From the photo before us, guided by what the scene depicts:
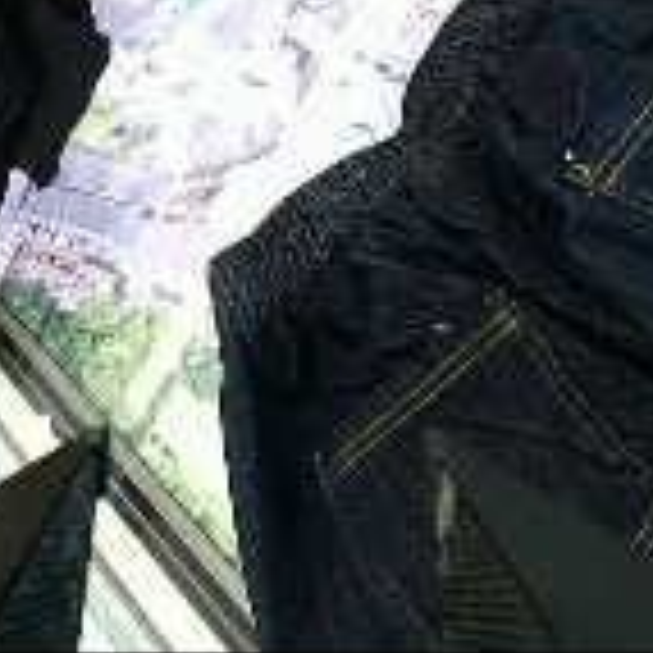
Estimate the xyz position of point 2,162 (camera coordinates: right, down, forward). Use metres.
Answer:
(-0.230, -0.118, 0.724)

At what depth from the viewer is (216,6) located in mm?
653

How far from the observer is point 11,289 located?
69.6cm

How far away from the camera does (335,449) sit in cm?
48.7

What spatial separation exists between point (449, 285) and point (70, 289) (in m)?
0.287

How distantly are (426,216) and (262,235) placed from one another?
0.295 ft

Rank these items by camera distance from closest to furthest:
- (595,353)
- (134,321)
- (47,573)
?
(47,573), (595,353), (134,321)

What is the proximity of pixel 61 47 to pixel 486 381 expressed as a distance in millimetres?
417

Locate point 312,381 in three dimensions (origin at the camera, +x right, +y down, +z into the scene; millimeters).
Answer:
(-7, 26, 508)

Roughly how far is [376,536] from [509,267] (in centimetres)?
12.8

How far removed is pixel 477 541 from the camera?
0.155 meters

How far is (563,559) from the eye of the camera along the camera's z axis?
0.128 meters

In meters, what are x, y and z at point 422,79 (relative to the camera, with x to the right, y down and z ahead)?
(0.047, -0.124, 0.534)

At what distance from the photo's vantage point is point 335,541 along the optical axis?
0.467 meters

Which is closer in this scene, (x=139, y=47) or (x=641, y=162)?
(x=641, y=162)

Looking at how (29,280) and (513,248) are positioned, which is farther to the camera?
(29,280)

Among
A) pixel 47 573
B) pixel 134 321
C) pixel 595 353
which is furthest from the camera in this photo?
pixel 134 321

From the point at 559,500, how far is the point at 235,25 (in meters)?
0.363

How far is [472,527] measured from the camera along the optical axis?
15.6 centimetres

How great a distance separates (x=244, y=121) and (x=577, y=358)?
26.7 cm

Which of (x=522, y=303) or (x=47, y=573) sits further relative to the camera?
(x=522, y=303)

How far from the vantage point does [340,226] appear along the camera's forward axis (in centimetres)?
52.3

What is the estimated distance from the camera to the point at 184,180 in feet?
2.056
